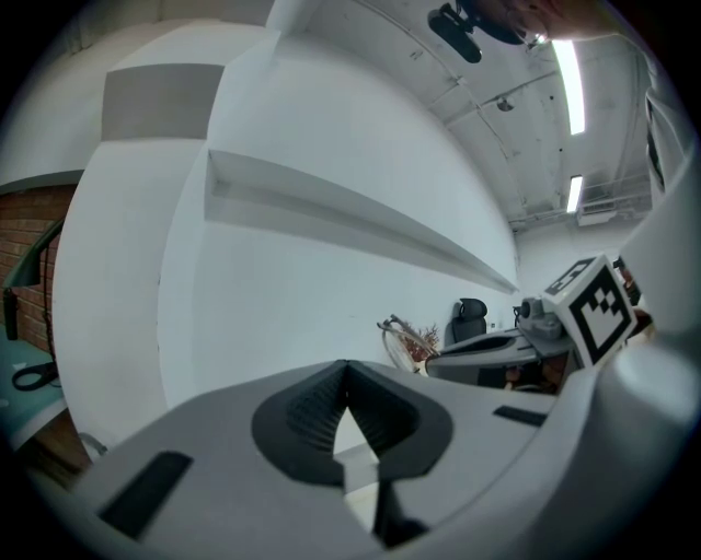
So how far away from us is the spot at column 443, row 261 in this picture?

The spot at column 443, row 261 sits about 1082 mm away.

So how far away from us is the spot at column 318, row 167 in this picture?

The spot at column 318, row 167 sits about 454 mm away.

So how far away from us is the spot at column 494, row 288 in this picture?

The spot at column 494, row 288 sits about 1877 mm away.

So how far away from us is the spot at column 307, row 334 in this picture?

The spot at column 307, row 334 sits about 561 mm away.

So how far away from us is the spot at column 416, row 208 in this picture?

The spot at column 416, row 208 sits about 704 mm away.

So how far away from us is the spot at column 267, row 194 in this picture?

The spot at column 267, row 194 sits about 518 mm away.

